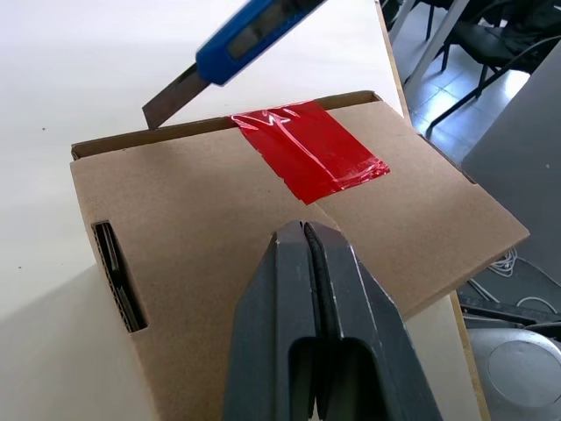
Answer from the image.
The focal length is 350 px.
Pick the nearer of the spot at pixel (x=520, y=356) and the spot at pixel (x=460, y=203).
spot at pixel (x=460, y=203)
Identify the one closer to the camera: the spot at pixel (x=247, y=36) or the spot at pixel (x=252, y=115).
spot at pixel (x=247, y=36)
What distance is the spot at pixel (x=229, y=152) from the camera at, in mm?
133
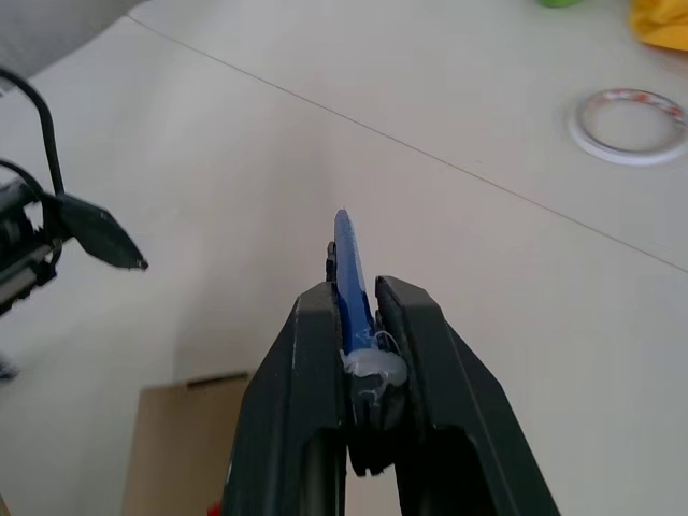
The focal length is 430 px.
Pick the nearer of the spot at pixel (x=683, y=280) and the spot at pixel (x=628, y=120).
spot at pixel (x=683, y=280)
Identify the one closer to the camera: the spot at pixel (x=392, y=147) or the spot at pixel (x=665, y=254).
spot at pixel (x=665, y=254)
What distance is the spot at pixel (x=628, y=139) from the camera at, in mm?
326
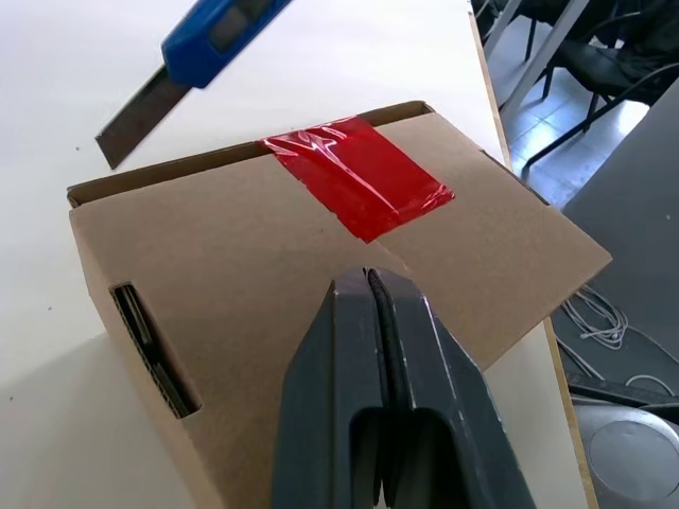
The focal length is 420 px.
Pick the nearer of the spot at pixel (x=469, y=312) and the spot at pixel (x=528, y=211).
spot at pixel (x=469, y=312)
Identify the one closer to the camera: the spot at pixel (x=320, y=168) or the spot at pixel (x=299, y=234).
spot at pixel (x=299, y=234)
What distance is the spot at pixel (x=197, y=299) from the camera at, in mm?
103
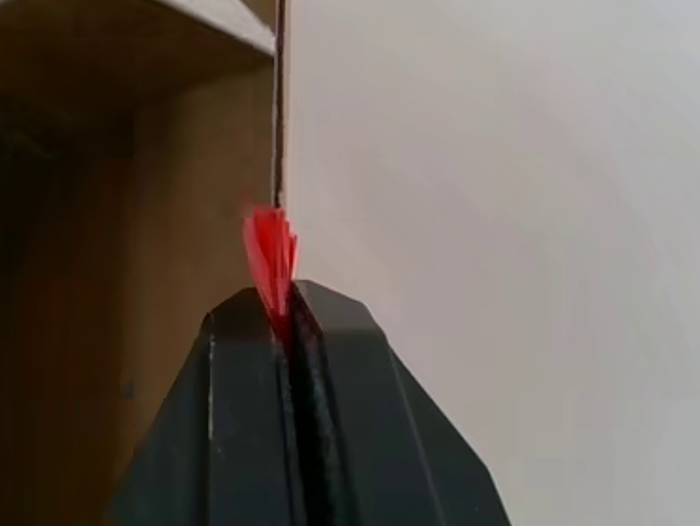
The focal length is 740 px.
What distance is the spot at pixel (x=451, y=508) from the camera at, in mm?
62
